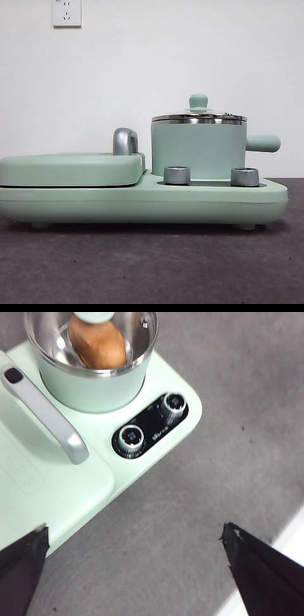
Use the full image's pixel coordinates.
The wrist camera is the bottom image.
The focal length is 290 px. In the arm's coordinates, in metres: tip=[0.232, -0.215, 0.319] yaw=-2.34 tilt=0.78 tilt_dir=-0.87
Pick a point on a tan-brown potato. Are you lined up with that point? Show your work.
Tan-brown potato: at (98, 346)
Going straight down, the gripper lands at: (117, 573)
Offset right in the picture ~ -0.032 m
Offset up in the picture ~ 0.242 m
Picture right, in the arm's axes = (cos(yaw), sin(yaw)) = (cos(-2.34), sin(-2.34)) = (-0.696, -0.718)
Picture up, in the arm's axes = (-sin(yaw), cos(yaw)) = (0.718, -0.696)
Move = offset right * picture right + offset up * picture up = -0.032 * (-0.696, -0.718) + 0.242 * (0.718, -0.696) = (0.196, -0.145) m
Goal = tip + move = (0.232, -0.215) + (0.196, -0.145) = (0.428, -0.360) m
Length of the move = sqrt(0.196**2 + (-0.145)**2) = 0.244 m
Lined up (within 0.02 m)? 0.244 >= 0.02, so no
